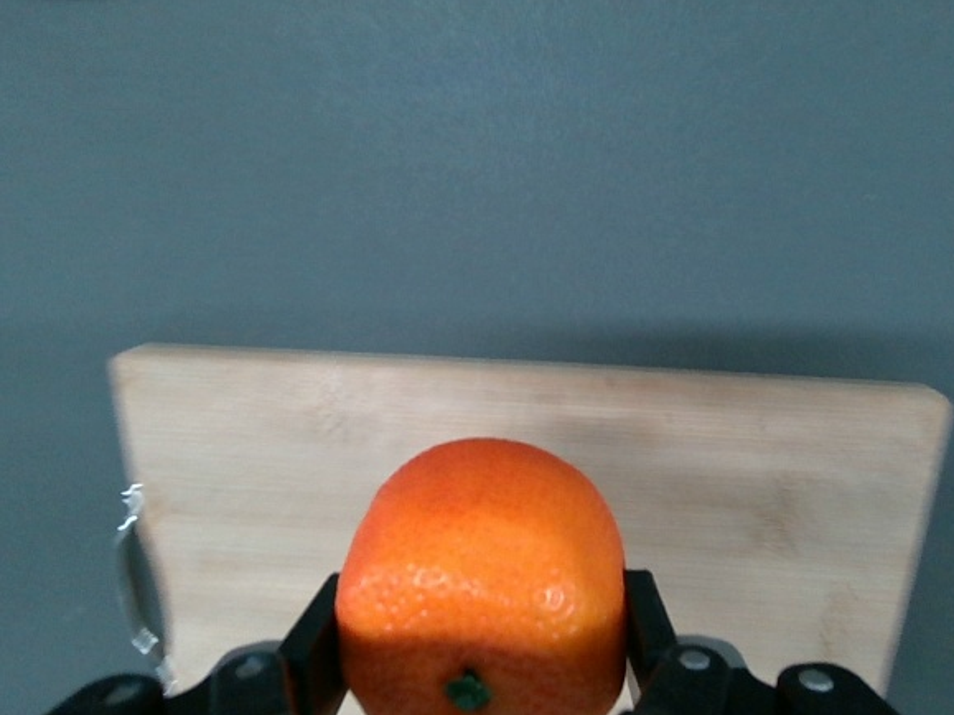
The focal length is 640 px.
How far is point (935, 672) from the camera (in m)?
0.287
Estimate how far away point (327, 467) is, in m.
0.267
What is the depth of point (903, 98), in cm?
22.1
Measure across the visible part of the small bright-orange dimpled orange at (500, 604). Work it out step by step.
True size ≈ 5.9 cm
Opposite edges: (336, 604), (625, 604)
Size in the image = 625 − 336 = 289 px
